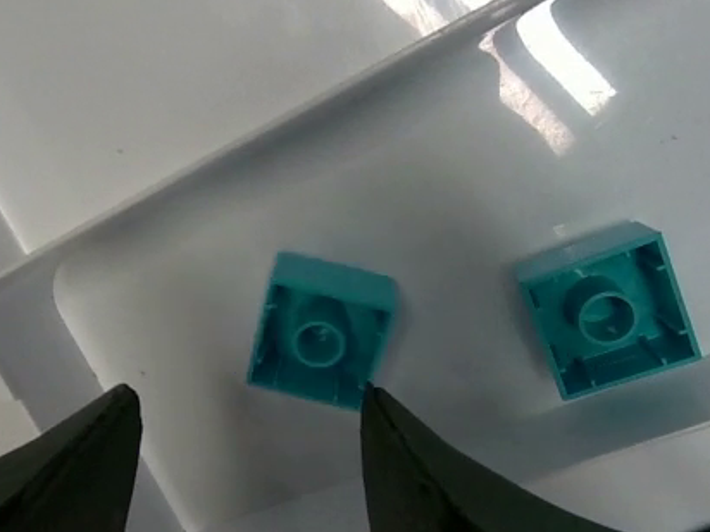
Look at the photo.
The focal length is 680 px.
**is the surface at (68, 386) closer than 10cm to the camera
Write 1 for yes and 0 for no.**
0

**Calculate the distance from the surface at (24, 210) to the surface at (64, 398). Use centimeters.**
6.0

**Tell me the distance between the camera and the surface at (24, 210). Use centimeters.**
20.0

**What's the range from the camera to the surface at (617, 61), in centimeters?**
17.4

